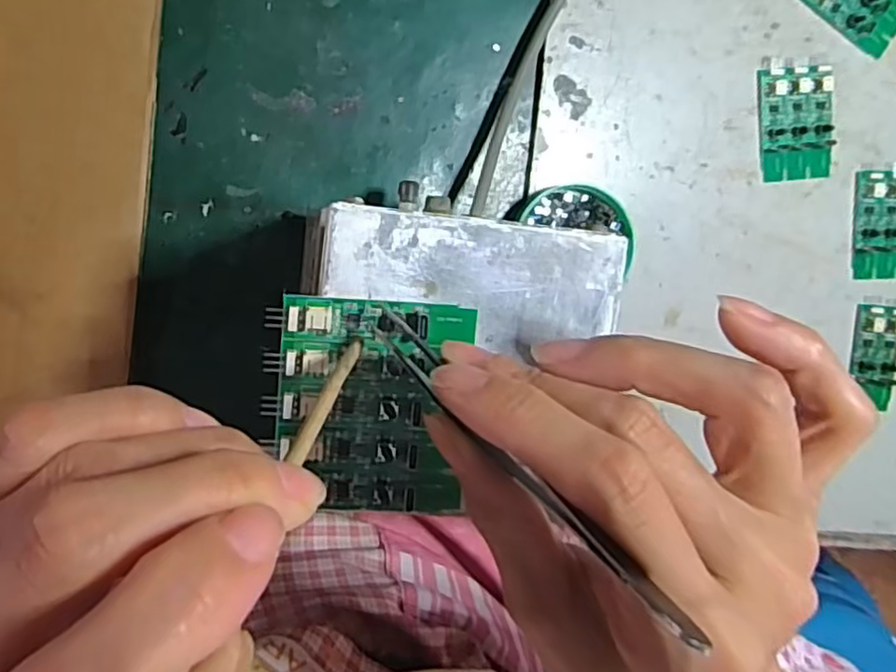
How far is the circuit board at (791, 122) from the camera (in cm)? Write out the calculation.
Edges: (794, 64), (797, 181)
Actual size: about 6.6 cm
Size in the image = sqrt((797 - 794)^2 + (181 - 64)^2) = 117 px
Focal length: about 680 px
Distance from the camera = focal length * actual size / size in the image = 680 * 6.6 / 117 = 38.4 cm
